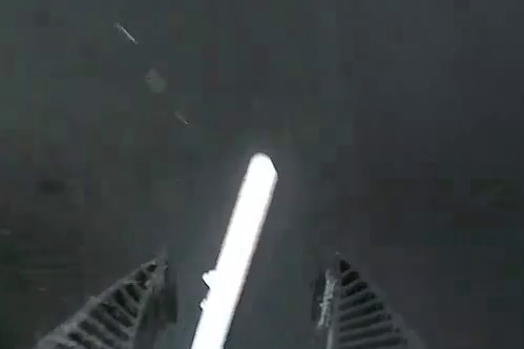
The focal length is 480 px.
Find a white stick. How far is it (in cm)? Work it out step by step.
Location: (256, 190)
Edges: (207, 297), (236, 306)
Size in pixels = sqrt((236 - 207)^2 + (306 - 297)^2) = 30 px
Real size: about 1.5 cm
Depth = focal length * real size / size in pixels = 480 * 1.5 / 30 = 24.0 cm
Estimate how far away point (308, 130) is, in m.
0.243
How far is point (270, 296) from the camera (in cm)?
23.2
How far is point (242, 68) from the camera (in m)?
0.252
